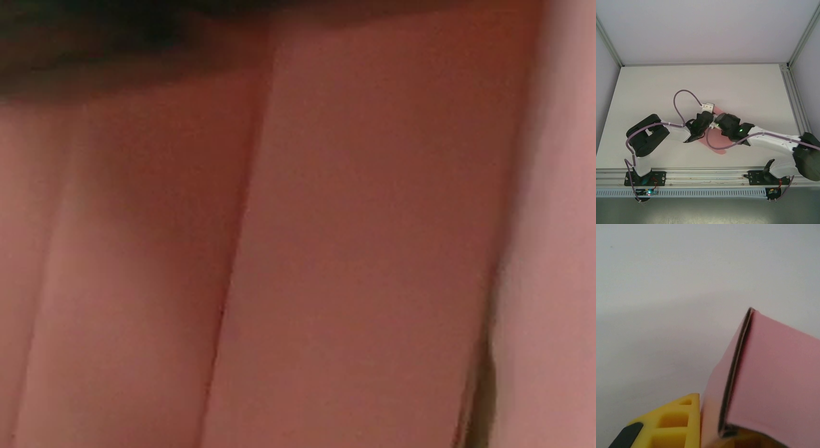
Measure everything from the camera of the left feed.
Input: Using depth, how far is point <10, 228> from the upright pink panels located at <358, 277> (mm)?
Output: about 64 millimeters
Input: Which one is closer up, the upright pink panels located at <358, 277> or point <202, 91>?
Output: the upright pink panels located at <358, 277>
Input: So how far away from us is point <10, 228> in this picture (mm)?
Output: about 128 millimeters
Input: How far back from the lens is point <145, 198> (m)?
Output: about 0.128 meters
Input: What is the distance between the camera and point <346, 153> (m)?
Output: about 0.097 meters
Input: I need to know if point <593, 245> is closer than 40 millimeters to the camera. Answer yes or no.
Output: no
